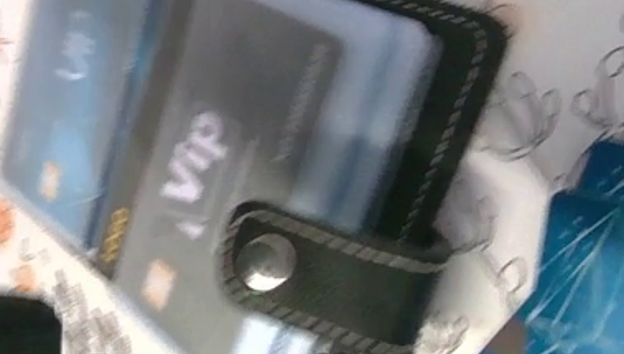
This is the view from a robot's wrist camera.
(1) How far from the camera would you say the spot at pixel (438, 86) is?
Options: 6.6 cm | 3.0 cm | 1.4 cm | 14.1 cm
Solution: 14.1 cm
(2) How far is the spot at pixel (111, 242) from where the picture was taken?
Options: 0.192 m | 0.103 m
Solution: 0.192 m
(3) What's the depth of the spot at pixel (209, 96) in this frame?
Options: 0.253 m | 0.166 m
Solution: 0.166 m
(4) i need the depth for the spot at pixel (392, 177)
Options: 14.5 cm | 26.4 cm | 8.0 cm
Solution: 14.5 cm
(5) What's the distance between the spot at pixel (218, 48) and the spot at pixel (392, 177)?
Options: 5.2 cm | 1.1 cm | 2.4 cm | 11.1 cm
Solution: 5.2 cm
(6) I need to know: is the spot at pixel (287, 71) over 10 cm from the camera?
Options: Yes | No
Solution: Yes
